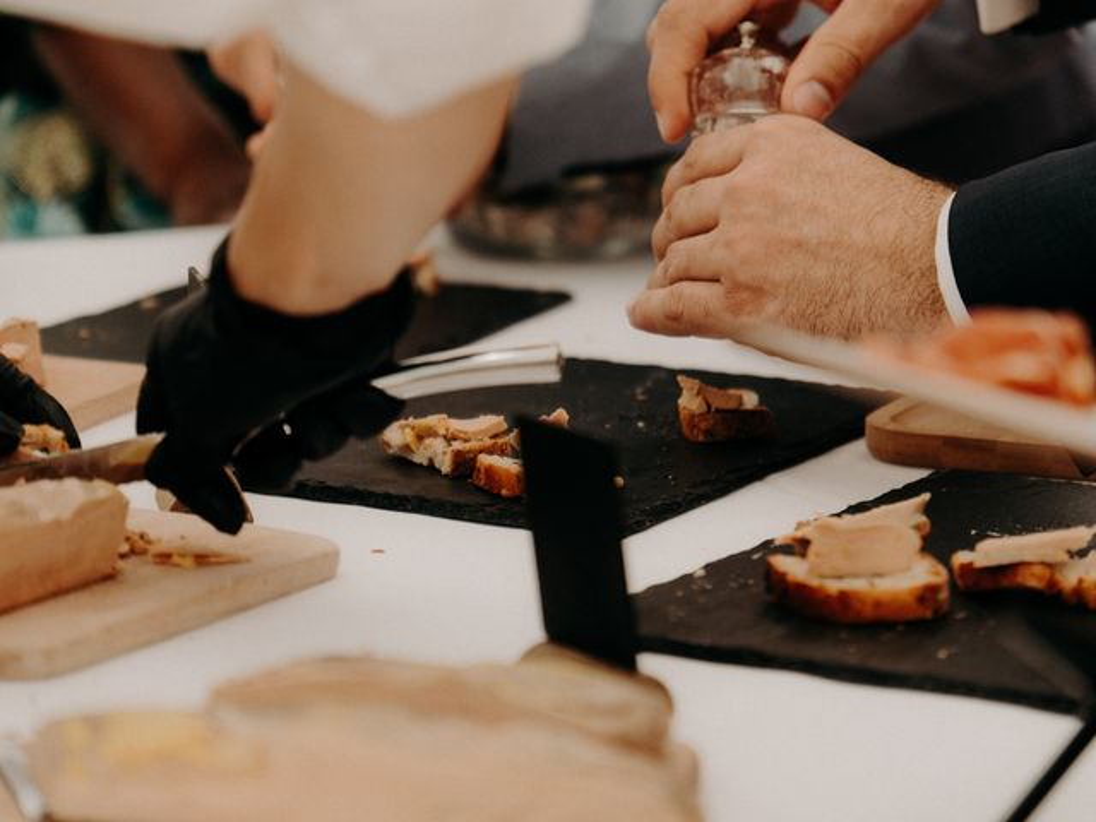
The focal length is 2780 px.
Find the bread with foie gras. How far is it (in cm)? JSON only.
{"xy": [862, 567], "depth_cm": 130.9}
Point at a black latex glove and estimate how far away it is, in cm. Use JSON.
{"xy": [261, 391], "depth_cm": 126.9}
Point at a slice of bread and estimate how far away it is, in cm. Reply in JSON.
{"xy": [860, 591], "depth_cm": 128.2}
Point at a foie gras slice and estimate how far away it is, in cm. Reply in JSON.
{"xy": [863, 540], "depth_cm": 130.8}
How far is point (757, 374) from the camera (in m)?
1.794
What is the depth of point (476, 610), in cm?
135.7
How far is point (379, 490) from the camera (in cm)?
153.7
